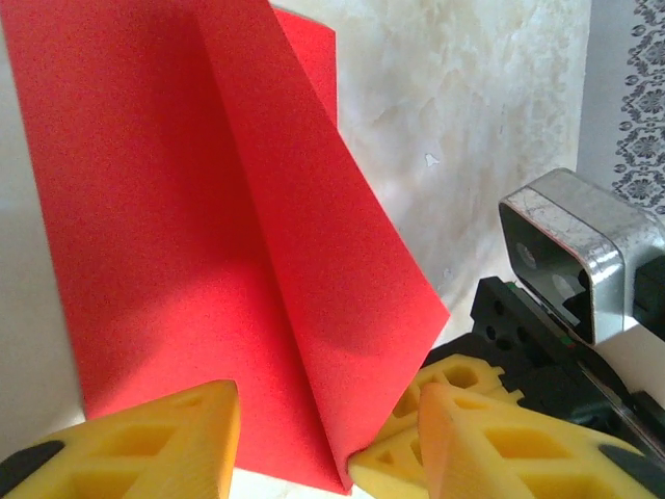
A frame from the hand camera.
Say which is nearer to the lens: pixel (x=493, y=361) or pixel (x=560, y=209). That's pixel (x=560, y=209).
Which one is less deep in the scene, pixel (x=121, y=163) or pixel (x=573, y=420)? That's pixel (x=121, y=163).
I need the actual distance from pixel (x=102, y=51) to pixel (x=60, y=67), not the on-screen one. It's about 1.0cm.
